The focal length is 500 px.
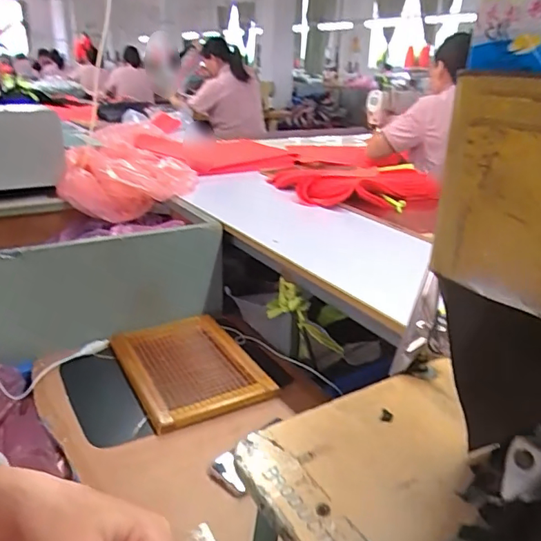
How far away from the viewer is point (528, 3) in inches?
10.90

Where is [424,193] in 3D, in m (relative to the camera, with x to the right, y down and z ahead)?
(0.427, -0.214, 1.379)

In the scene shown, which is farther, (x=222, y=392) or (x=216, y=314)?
(x=216, y=314)

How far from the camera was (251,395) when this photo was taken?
2.978ft

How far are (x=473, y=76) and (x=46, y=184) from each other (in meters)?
1.29

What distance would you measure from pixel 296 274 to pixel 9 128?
97.8cm

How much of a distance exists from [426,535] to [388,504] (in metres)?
0.04

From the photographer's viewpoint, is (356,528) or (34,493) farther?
(356,528)

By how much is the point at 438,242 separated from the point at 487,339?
0.14 meters

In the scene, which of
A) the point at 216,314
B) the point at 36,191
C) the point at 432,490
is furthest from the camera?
the point at 36,191

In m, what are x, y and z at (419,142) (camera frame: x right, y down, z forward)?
(0.518, -0.446, 1.727)

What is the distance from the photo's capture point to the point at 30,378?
96.6 centimetres

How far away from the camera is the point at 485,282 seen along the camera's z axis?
0.865 feet

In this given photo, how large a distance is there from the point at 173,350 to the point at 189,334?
0.06 m

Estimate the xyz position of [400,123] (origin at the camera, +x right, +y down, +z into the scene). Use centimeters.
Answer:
(45.1, -50.8, 171.8)

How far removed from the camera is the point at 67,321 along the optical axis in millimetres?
1098

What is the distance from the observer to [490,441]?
481mm

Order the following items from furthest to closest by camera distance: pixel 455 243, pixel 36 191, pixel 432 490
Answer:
pixel 36 191
pixel 432 490
pixel 455 243

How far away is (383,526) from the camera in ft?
1.33

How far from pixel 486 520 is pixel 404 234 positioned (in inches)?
31.22

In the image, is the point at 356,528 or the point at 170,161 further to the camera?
the point at 170,161

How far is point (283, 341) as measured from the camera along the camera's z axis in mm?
1248

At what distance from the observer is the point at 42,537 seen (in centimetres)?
27.3
